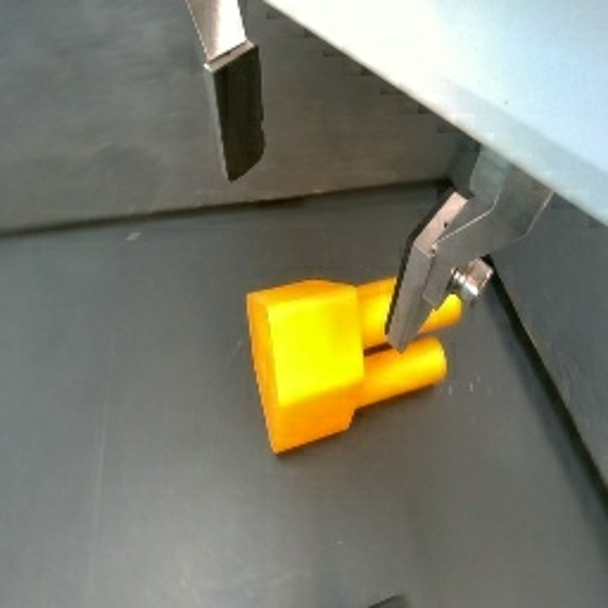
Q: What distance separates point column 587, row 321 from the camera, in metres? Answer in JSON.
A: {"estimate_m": 0.203}
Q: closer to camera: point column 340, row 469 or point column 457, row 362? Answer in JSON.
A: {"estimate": "point column 340, row 469"}
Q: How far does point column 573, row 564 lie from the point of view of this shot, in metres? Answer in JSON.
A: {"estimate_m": 0.174}
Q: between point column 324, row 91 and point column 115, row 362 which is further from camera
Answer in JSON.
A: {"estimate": "point column 324, row 91"}
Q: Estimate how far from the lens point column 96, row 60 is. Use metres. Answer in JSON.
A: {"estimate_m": 0.248}
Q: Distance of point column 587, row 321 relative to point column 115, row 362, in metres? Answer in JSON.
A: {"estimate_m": 0.270}
